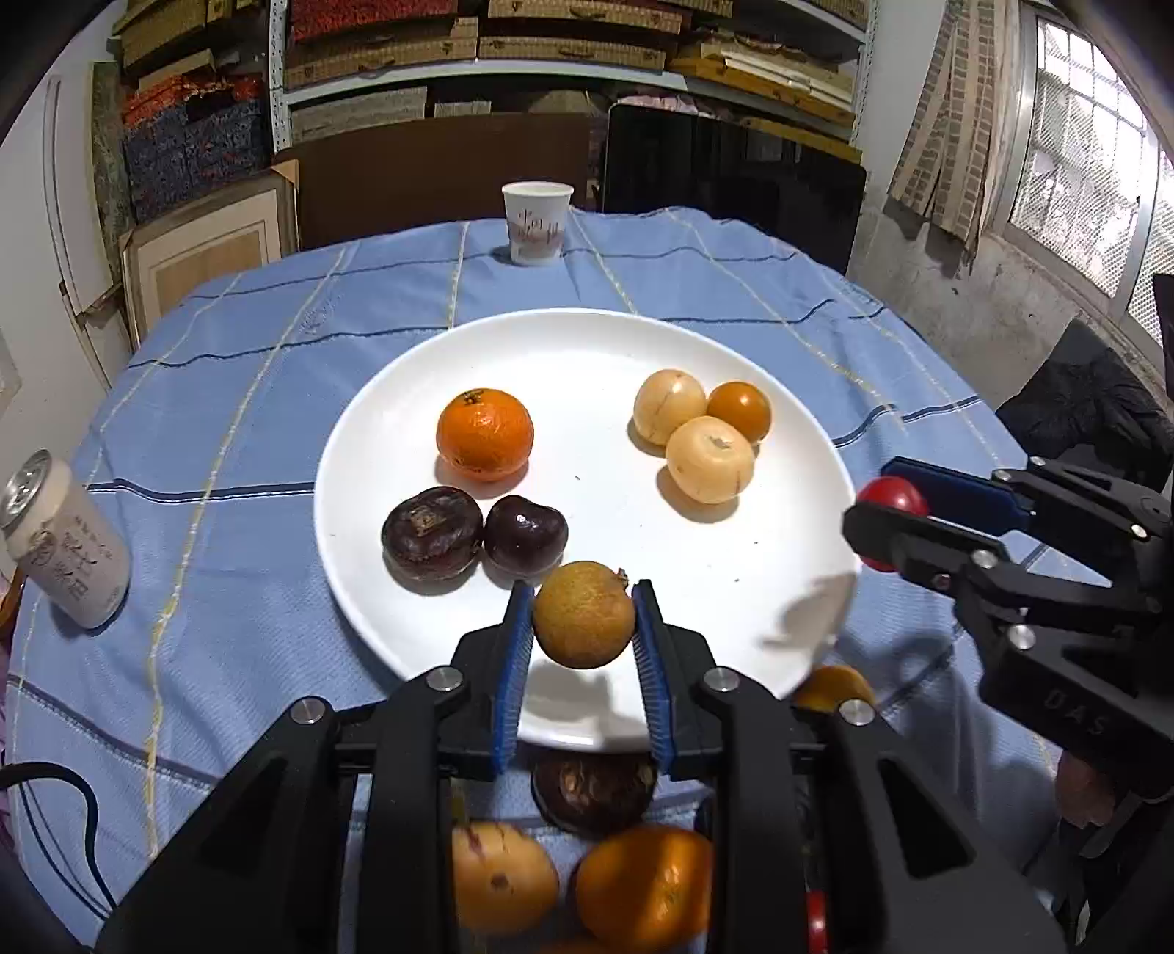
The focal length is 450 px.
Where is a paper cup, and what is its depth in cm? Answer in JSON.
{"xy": [538, 221], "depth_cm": 39.0}
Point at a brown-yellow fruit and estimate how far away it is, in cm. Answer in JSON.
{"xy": [584, 615], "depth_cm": 10.3}
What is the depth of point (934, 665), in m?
0.164
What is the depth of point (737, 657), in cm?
16.1
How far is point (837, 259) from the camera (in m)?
1.368
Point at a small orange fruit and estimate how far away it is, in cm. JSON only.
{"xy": [739, 412], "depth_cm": 22.4}
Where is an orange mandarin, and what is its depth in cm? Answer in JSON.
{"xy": [485, 434], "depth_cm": 19.3}
